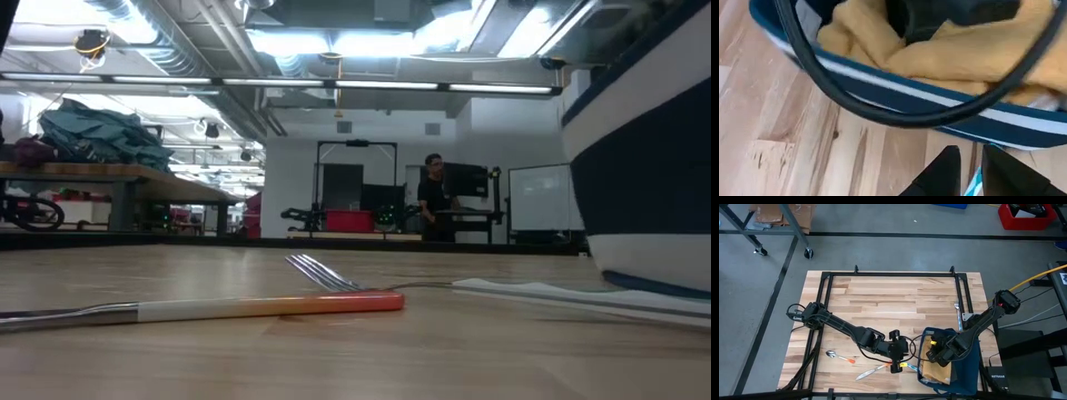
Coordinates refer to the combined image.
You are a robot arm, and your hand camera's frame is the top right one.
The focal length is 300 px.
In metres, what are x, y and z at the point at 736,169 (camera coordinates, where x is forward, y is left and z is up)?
(0.300, 0.147, -0.069)

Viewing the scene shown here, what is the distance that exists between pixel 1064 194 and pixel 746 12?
41.0 cm

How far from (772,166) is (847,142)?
2.90 inches

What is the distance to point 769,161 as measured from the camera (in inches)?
11.95

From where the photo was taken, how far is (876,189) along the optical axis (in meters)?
0.287

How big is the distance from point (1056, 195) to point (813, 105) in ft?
0.960

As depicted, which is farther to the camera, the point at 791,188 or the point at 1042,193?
the point at 791,188

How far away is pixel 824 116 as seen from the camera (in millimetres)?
322

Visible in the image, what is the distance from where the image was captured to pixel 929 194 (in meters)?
0.066

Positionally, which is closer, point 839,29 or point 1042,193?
point 1042,193

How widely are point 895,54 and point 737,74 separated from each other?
0.201 metres

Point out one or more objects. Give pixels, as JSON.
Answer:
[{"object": "towel", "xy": [1005, 51]}, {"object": "basket", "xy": [1028, 127]}]

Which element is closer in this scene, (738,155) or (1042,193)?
(1042,193)

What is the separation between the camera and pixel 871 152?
30.3 centimetres

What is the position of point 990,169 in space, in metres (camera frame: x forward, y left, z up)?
(0.083, -0.029, -0.021)

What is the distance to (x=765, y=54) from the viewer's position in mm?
357

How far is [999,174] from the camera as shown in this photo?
0.246 ft

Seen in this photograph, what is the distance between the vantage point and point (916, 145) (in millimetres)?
305
